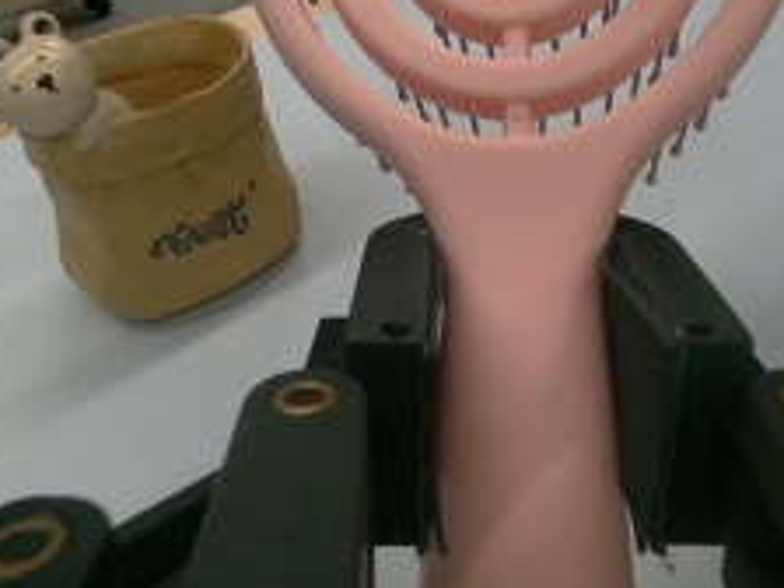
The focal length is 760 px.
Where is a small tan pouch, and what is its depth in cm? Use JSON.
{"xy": [176, 197], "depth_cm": 23.7}
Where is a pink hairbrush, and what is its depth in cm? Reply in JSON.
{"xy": [516, 187], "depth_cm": 8.3}
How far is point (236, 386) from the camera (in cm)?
24.0
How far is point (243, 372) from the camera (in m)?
0.245
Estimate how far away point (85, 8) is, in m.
2.029
